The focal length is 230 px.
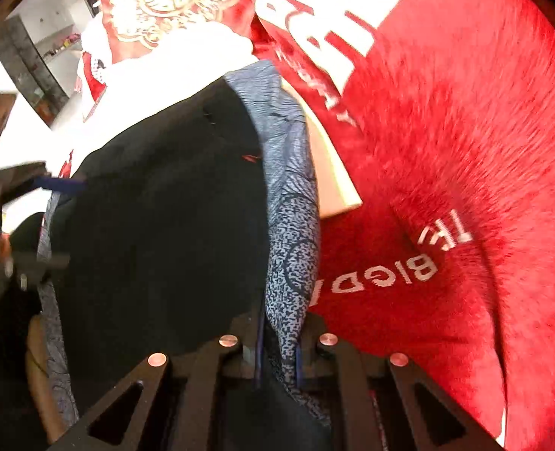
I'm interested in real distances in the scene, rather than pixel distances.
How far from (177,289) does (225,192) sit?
8.3 cm

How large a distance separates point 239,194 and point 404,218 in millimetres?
163

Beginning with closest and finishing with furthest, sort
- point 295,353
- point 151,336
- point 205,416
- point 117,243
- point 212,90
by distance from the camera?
1. point 205,416
2. point 295,353
3. point 151,336
4. point 117,243
5. point 212,90

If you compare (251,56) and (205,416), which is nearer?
(205,416)

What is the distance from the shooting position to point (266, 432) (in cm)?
9.1

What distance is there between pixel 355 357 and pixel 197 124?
246mm

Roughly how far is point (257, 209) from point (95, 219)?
0.531 feet

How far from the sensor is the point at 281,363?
8.2 cm

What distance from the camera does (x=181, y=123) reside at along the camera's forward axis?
0.227 metres

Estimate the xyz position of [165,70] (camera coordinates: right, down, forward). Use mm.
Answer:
(-211, -299, 331)

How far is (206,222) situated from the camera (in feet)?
0.543

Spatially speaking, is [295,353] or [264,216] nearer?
[295,353]

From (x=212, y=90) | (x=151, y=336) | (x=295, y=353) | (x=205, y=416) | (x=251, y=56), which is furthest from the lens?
(x=251, y=56)

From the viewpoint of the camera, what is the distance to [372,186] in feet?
0.708

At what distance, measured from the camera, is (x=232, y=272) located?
14.6 cm

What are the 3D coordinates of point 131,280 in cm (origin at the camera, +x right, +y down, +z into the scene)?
(-10.9, 4.0, 14.5)

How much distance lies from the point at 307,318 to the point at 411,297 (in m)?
0.136

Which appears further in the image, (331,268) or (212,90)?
(212,90)

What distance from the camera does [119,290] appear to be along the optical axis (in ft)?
0.460

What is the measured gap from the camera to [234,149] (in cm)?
20.0

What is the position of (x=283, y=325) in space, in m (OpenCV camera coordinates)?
(0.003, 0.040, 0.088)

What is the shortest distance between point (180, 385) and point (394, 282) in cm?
18.9

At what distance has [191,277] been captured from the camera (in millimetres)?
145
